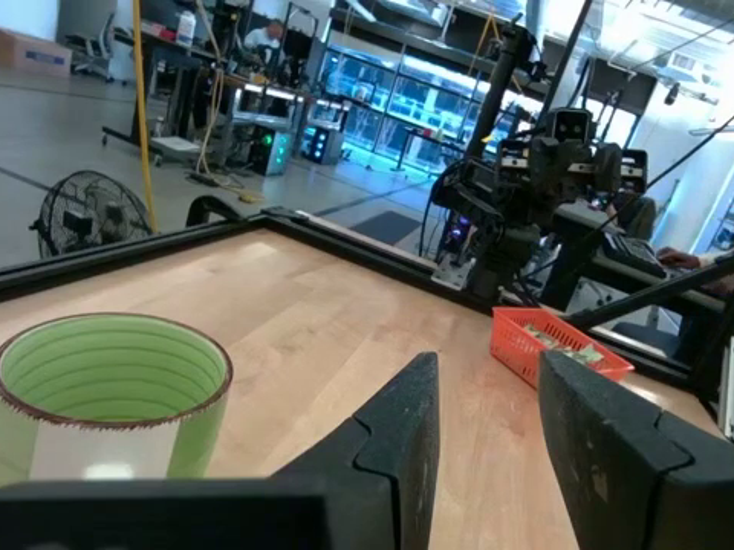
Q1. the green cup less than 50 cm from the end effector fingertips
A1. Yes.

